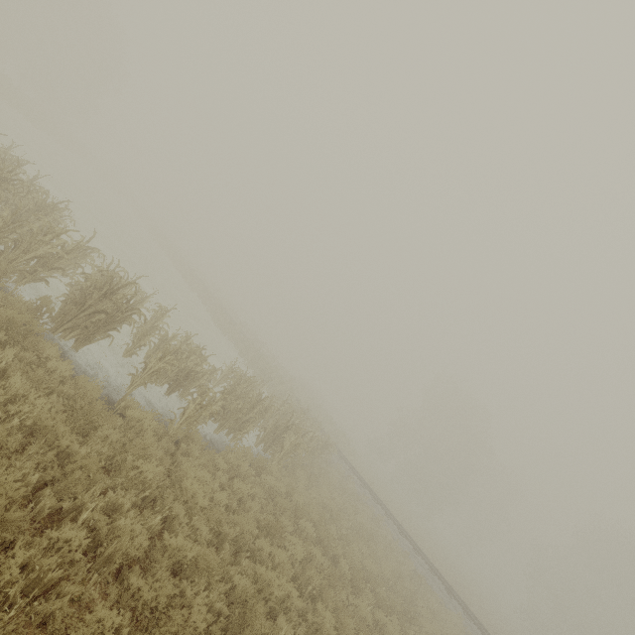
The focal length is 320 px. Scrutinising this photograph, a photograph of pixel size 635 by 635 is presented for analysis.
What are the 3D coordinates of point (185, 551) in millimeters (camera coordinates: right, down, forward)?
(-1978, 3490, 4742)

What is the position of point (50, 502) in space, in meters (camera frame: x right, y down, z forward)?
(-3.37, 2.33, 4.00)

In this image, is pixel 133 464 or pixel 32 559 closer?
pixel 32 559

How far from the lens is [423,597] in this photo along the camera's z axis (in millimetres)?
14812

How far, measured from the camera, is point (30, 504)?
3811mm

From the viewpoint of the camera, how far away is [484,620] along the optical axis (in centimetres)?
2252

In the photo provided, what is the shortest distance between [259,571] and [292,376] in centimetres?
3186

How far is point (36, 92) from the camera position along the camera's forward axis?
111 feet

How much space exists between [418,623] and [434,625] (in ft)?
9.02

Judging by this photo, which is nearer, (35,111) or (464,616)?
(464,616)

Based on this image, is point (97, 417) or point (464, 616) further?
point (464, 616)

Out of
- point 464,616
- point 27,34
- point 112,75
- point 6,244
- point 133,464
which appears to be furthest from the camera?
point 112,75

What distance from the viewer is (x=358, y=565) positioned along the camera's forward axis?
1039cm

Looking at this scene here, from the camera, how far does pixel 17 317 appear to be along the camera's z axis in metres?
5.59

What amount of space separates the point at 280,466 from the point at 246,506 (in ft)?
13.7

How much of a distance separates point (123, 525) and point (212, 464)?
414 centimetres

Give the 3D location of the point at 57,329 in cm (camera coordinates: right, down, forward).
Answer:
(-597, 28, 728)

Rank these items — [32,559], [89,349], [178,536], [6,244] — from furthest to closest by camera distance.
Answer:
[89,349]
[6,244]
[178,536]
[32,559]
